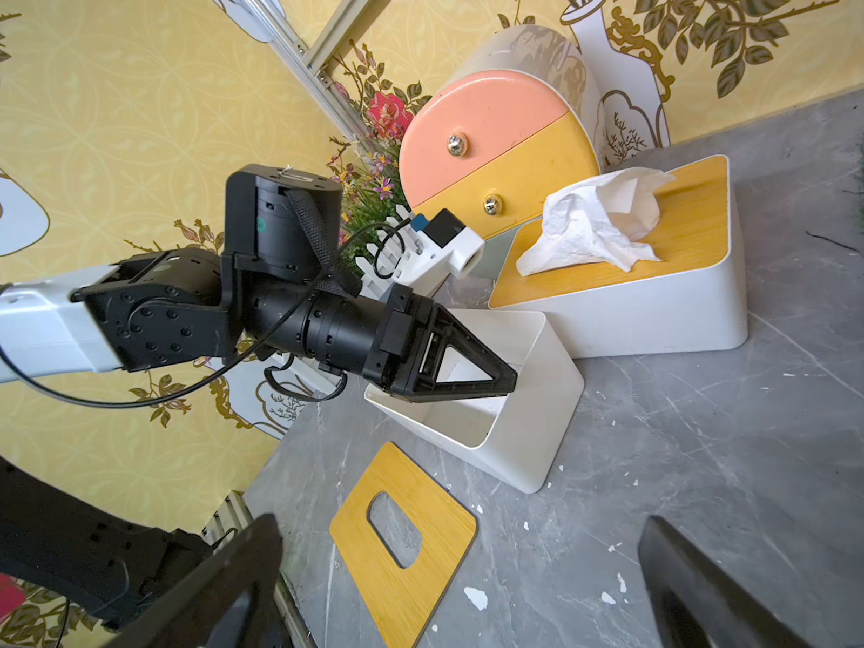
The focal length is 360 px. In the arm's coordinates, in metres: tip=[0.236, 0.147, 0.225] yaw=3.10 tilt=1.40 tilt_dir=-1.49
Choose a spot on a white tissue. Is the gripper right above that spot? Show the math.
White tissue: pixel (602, 212)
Spot straight below the gripper: below the picture
Offset right in the picture ≈ 0.084 m
Offset up in the picture ≈ 0.205 m
Picture right, in the arm's axes = (cos(yaw), sin(yaw)) = (cos(3.10), sin(3.10)) = (-0.999, 0.042)
Picture up, in the arm's axes = (-sin(yaw), cos(yaw)) = (-0.042, -0.999)
Move = offset right × picture right + offset up × picture up = 0.084 × (-0.999, 0.042) + 0.205 × (-0.042, -0.999) = (-0.093, -0.201) m
New position = tip + move = (0.236, 0.147) + (-0.093, -0.201) = (0.143, -0.054) m
Distance to move = √((-0.093)² + (-0.201)²) = 0.221 m
Lined up (within 0.02 m)? 0.221 ≥ 0.02, so no
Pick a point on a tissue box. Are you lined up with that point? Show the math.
Tissue box: pixel (670, 306)
Spot straight below the gripper: below the picture
Offset right in the picture ≈ 0.102 m
Offset up in the picture ≈ 0.191 m
Picture right, in the arm's axes = (cos(yaw), sin(yaw)) = (cos(3.10), sin(3.10)) = (-0.999, 0.042)
Picture up, in the arm's axes = (-sin(yaw), cos(yaw)) = (-0.042, -0.999)
Move = offset right × picture right + offset up × picture up = 0.102 × (-0.999, 0.042) + 0.191 × (-0.042, -0.999) = (-0.110, -0.187) m
New position = tip + move = (0.236, 0.147) + (-0.110, -0.187) = (0.126, -0.040) m
Distance to move = √((-0.110)² + (-0.187)²) = 0.217 m
Lined up (within 0.02 m)? 0.217 ≥ 0.02, so no
